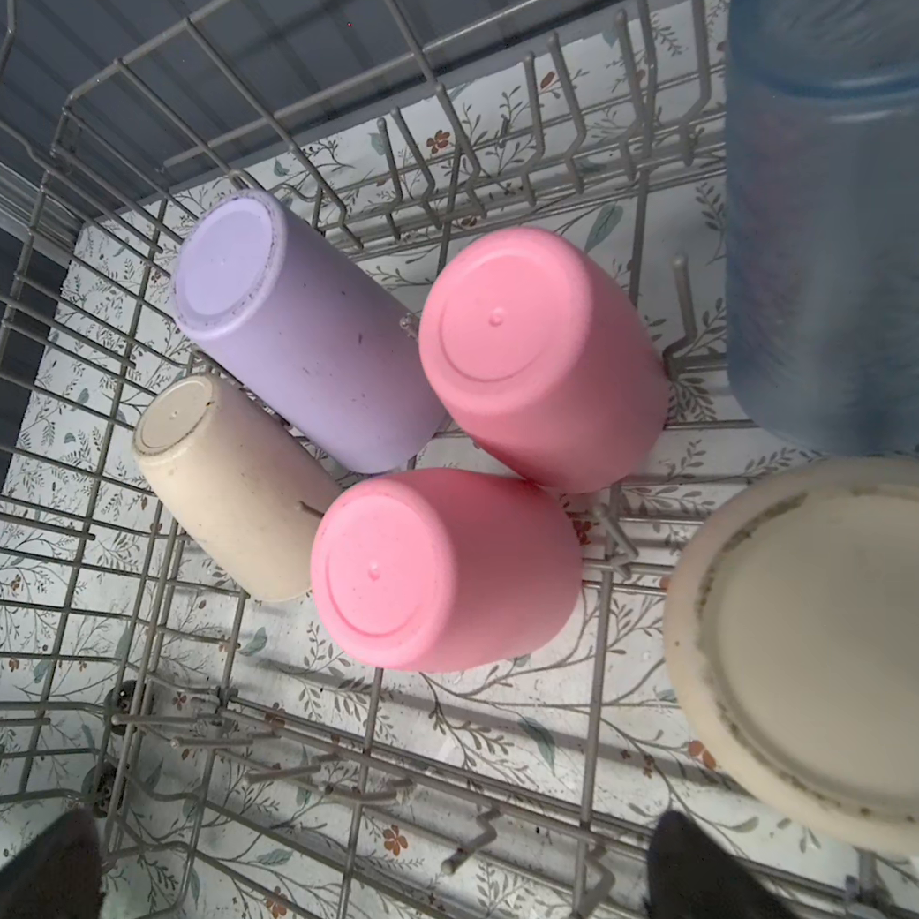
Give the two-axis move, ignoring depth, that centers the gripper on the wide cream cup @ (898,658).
Right: 11.3 cm and up: 0.3 cm.
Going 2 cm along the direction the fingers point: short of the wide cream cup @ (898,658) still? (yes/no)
Yes.
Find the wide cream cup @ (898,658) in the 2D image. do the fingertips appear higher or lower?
Lower.
